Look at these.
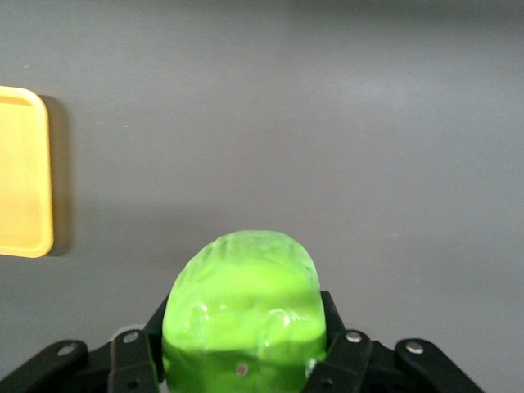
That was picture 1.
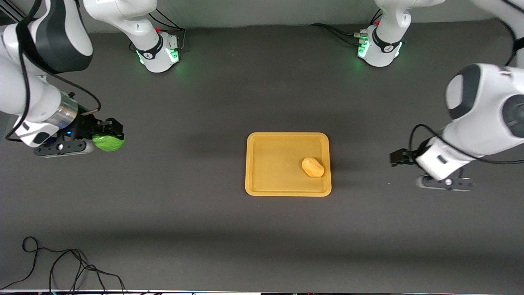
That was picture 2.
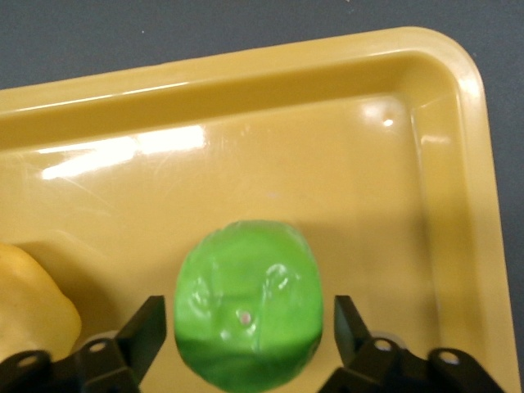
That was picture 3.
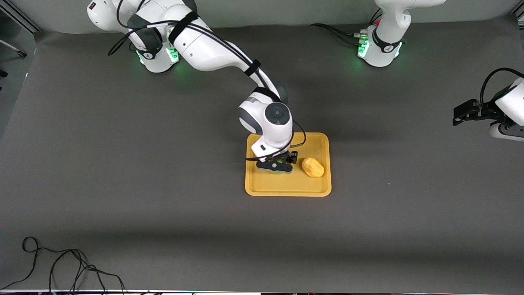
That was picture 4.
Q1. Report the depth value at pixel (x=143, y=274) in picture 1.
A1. Its depth is about 53.4 centimetres.

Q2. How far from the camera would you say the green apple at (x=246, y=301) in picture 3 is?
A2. Estimated at 12.2 centimetres.

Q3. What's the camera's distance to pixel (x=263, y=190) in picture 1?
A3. Pixel (x=263, y=190) in picture 1 sits about 49.3 centimetres away.

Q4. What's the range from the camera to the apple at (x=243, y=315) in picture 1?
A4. Its depth is about 11.2 centimetres.

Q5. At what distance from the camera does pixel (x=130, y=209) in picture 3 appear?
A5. Depth: 18.2 centimetres.

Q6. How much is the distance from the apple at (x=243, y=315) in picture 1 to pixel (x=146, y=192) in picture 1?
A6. It comes to 43.4 centimetres.

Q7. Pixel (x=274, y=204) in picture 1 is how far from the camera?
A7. It's 49.7 centimetres away.

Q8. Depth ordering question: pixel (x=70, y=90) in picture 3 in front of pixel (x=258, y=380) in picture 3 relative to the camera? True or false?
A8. false

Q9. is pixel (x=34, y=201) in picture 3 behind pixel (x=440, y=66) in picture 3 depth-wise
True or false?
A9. true

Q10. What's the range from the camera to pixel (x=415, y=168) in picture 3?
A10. About 17.8 centimetres from the camera.

